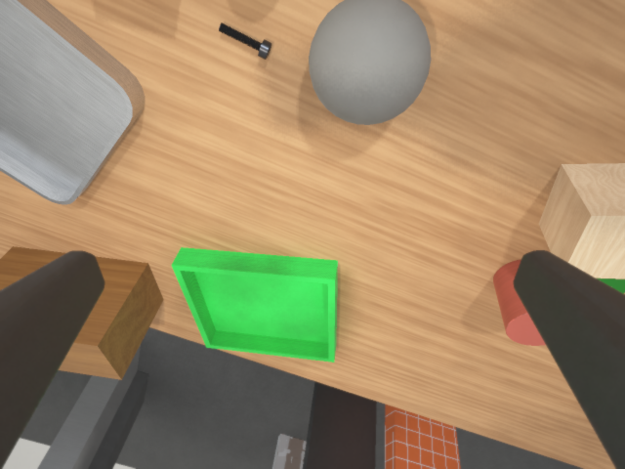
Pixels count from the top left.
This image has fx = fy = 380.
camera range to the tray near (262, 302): 0.39 metres
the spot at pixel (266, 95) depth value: 0.24 metres
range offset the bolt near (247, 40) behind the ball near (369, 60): 0.05 metres
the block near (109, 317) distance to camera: 0.33 metres
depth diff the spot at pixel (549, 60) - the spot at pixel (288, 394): -1.84 metres
